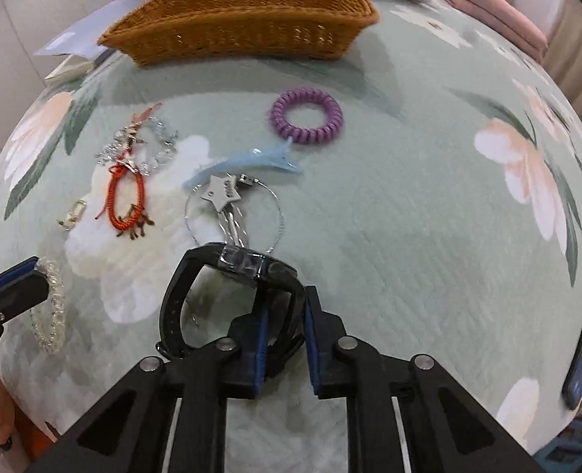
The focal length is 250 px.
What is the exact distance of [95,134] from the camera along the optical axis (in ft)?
0.55

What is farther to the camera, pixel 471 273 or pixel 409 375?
pixel 471 273

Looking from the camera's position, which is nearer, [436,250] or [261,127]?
[436,250]

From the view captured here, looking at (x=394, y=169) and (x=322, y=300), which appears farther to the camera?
(x=394, y=169)

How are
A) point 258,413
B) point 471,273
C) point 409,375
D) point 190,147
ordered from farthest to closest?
point 190,147 > point 471,273 > point 258,413 > point 409,375

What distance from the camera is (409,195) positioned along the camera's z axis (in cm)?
15.3

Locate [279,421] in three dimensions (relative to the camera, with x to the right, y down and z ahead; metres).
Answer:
(-0.006, 0.096, 0.104)

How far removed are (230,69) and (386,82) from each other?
0.15 m

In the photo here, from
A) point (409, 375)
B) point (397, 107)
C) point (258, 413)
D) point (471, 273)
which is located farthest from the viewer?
point (397, 107)

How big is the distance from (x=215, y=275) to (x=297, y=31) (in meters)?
0.21

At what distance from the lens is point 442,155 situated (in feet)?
0.55

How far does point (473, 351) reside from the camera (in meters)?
0.12

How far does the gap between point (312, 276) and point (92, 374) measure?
15.4 cm

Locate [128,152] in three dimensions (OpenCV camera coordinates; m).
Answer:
(-0.125, -0.065, 0.156)

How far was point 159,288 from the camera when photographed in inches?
4.95

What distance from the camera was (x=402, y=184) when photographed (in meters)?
0.16

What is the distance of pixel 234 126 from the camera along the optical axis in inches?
6.62

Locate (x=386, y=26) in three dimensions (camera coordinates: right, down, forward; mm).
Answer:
(155, -331, 271)

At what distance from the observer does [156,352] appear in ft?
0.37

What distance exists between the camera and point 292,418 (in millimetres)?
105

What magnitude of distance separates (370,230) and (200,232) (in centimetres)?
10.0

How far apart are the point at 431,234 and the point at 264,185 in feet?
0.36

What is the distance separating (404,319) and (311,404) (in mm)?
68
